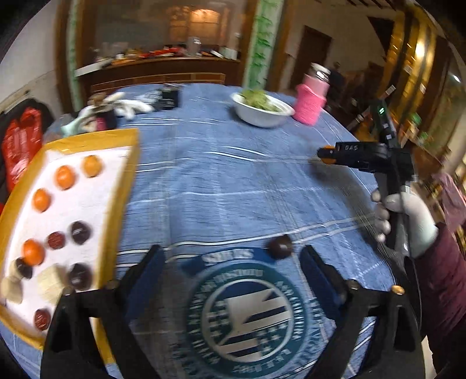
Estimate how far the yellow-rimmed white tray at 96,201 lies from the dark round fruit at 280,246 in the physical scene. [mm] 233 millimetres
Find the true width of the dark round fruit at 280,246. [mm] 27 millimetres
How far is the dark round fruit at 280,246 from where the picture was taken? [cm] 17.3 centimetres
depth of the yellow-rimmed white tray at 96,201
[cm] 18.6 centimetres
